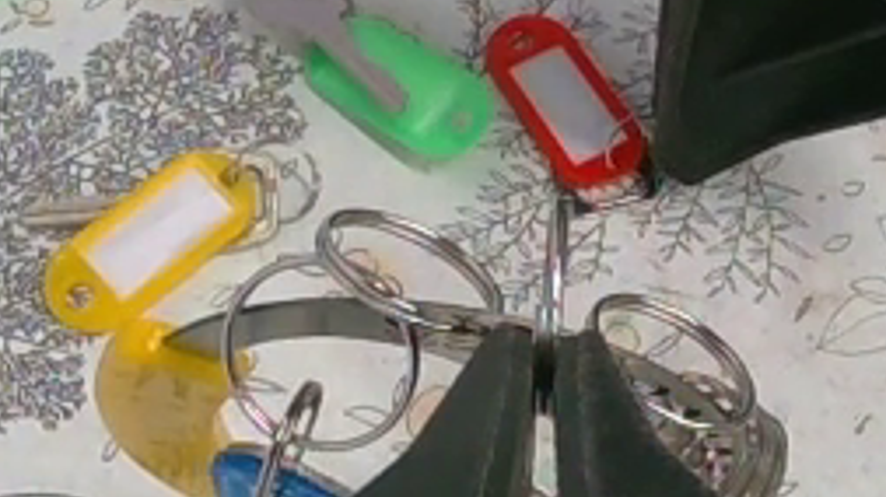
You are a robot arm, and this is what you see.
If one sentence says the red-tagged key at pixel column 590, row 141 is not left of centre and another says the red-tagged key at pixel column 590, row 141 is not right of centre, which sentence is correct, the first or the second? -> The first
With the photo rotated by two full turns, is the red-tagged key at pixel column 590, row 141 to the right or left of the yellow tag at pixel column 187, row 211? -> Right
To move the yellow tag at pixel column 187, row 211 closer to the middle of the picture, which way would it have to go, left or right? -> Right
